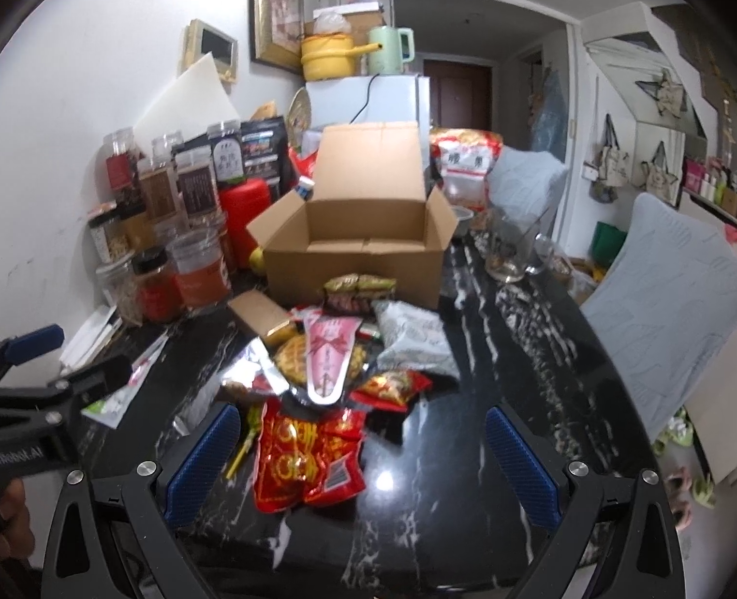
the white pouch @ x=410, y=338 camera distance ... 27.8 centimetres.
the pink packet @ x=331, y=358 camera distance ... 27.1 centimetres.
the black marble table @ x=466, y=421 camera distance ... 24.9 centimetres.
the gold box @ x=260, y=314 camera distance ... 33.4 centimetres.
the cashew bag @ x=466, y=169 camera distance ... 60.4 centimetres.
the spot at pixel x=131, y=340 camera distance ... 33.4 centimetres.
